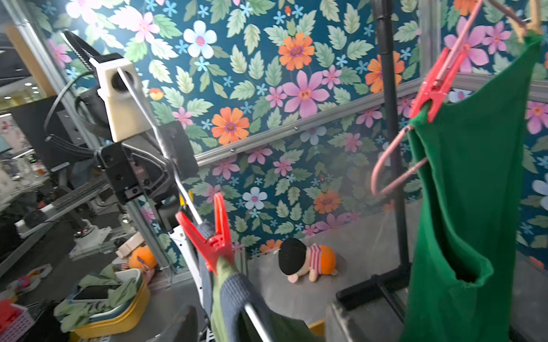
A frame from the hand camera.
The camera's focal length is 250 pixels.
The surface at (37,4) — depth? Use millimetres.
About 590 mm.
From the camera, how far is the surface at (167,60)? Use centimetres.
About 68.8 cm.
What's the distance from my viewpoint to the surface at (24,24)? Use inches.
About 22.7 in.
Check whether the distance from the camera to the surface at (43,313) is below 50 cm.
No.
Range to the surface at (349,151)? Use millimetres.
About 888 mm.
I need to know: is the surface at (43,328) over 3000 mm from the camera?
No.
